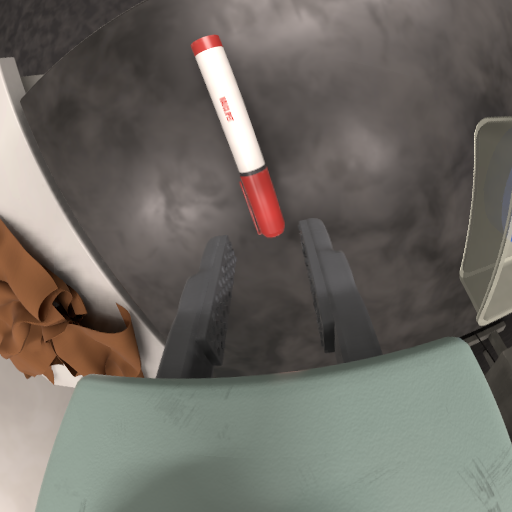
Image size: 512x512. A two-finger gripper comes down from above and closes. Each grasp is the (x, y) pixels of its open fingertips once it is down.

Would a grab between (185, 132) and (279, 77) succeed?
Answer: Yes

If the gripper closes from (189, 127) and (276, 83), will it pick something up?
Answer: Yes

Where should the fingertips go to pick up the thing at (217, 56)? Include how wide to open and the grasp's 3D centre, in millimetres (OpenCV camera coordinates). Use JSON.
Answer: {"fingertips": [[213, 148], [273, 130]], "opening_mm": 39, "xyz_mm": [-8, -73, 149]}

